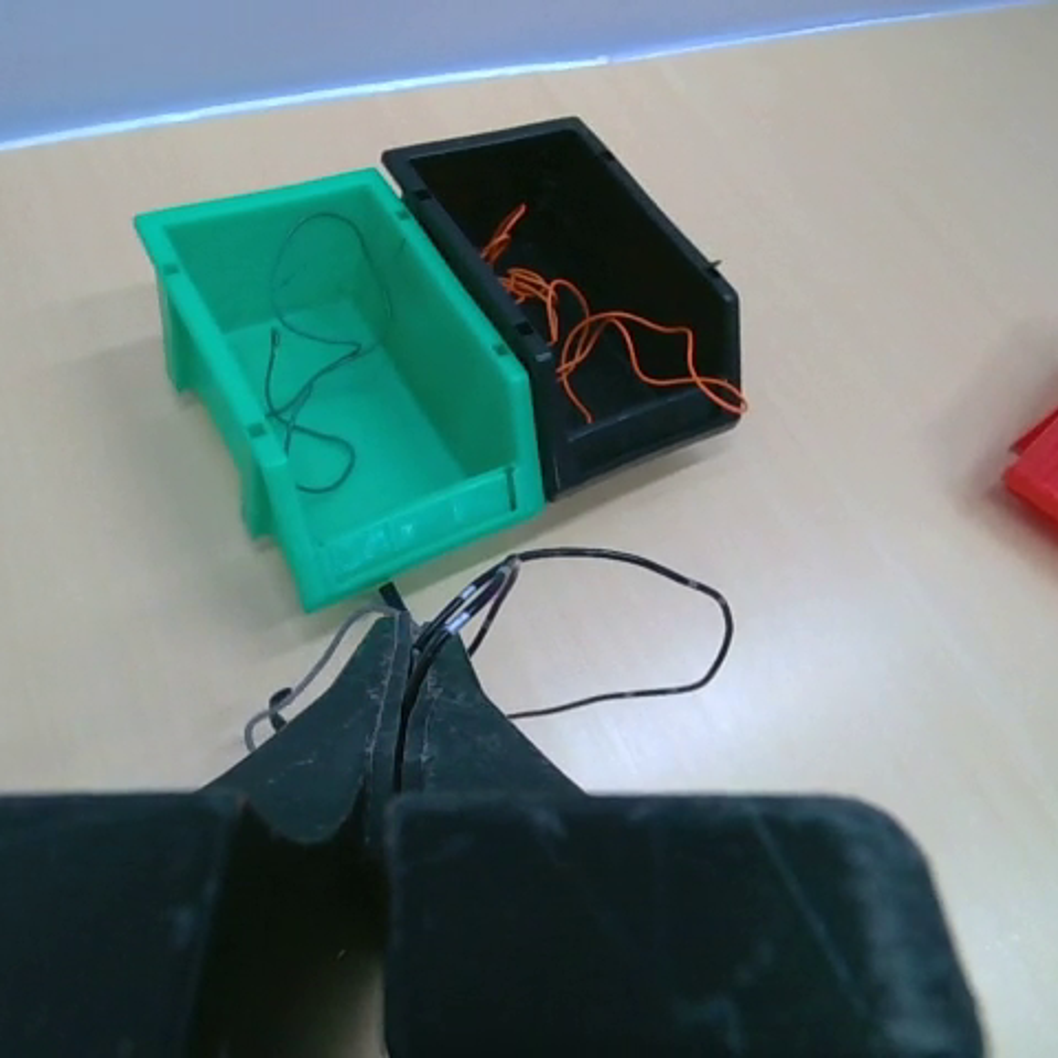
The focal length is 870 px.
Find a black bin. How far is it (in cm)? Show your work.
Position in the image: (594, 230)
Opposite edges: (511, 129), (667, 445)
Span in the image = sqrt((667 - 511)**2 + (445 - 129)**2) = 352 px
True span ~ 18.0 cm
Depth = focal length * true span / span in the image = 870 * 18.0 / 352 = 44.5 cm
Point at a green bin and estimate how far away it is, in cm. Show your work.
Position in the image: (364, 395)
Opposite edges: (265, 191), (430, 558)
Span in the image = sqrt((430 - 265)**2 + (558 - 191)**2) = 402 px
True span ~ 18.3 cm
Depth = focal length * true span / span in the image = 870 * 18.3 / 402 = 39.6 cm
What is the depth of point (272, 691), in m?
0.361
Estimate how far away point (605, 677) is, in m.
0.385
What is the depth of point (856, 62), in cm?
66.3
